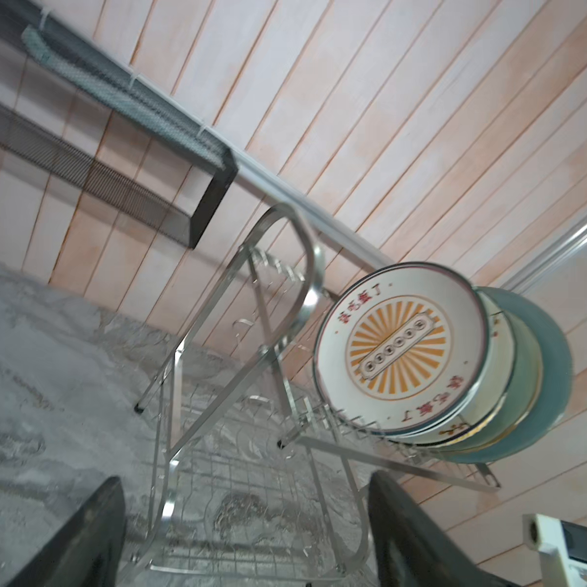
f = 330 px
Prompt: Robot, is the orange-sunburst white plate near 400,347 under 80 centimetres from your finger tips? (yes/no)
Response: Yes.

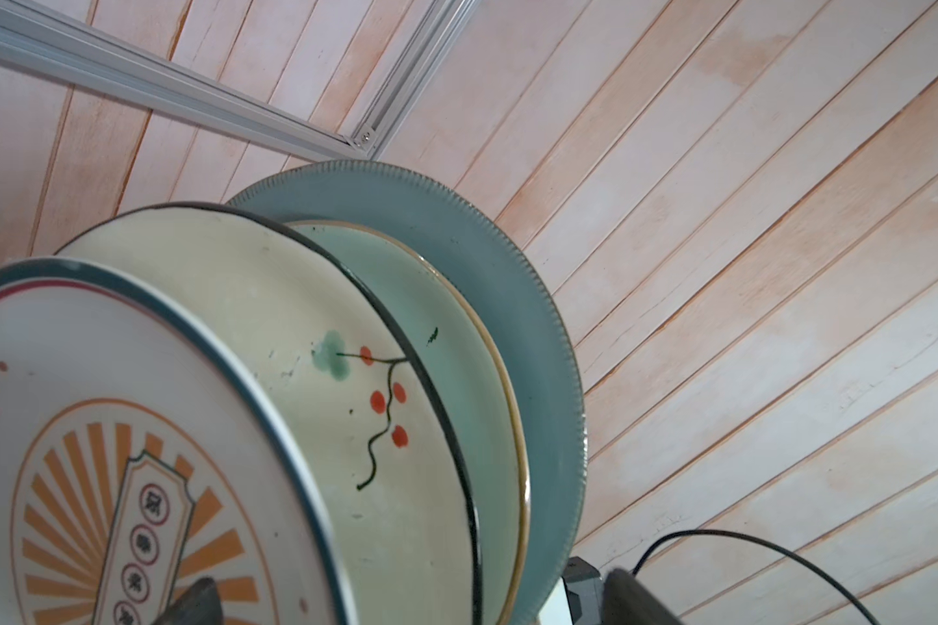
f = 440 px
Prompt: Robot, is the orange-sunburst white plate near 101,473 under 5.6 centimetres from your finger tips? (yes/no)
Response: No.

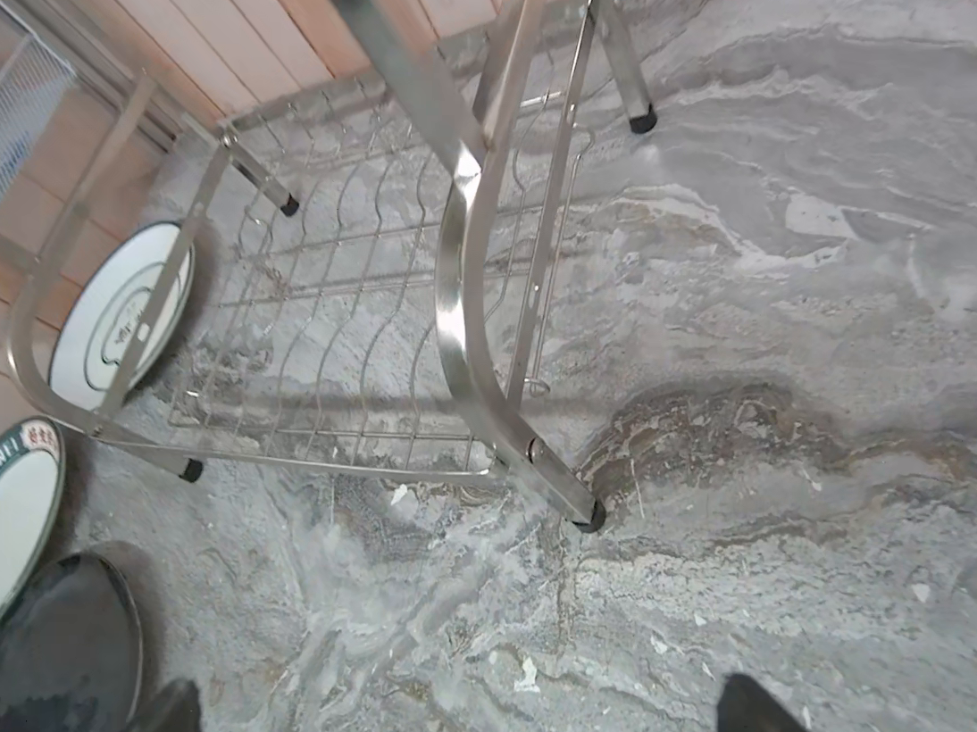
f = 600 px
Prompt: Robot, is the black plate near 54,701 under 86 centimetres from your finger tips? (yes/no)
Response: Yes.

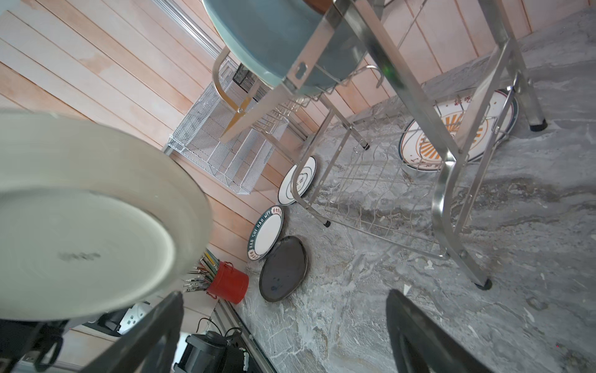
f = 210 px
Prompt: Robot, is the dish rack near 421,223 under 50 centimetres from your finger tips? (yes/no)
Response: Yes.

